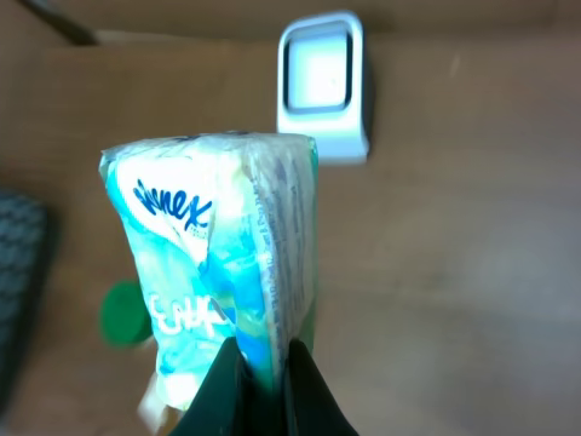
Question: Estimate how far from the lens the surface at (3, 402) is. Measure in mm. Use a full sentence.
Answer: From where the picture was taken, the surface at (3, 402) is about 549mm away.

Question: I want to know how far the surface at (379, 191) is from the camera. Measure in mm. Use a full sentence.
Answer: In camera coordinates, the surface at (379, 191) has a depth of 407mm.

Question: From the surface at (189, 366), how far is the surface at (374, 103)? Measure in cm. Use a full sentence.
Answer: The distance separating the surface at (189, 366) and the surface at (374, 103) is roughly 38.8cm.

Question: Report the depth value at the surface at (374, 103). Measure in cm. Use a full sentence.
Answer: From the lens, the surface at (374, 103) is about 43.4cm away.

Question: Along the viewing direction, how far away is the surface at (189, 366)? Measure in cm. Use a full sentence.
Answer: The surface at (189, 366) has a depth from the camera of 10.3cm.

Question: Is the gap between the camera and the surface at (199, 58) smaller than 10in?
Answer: no

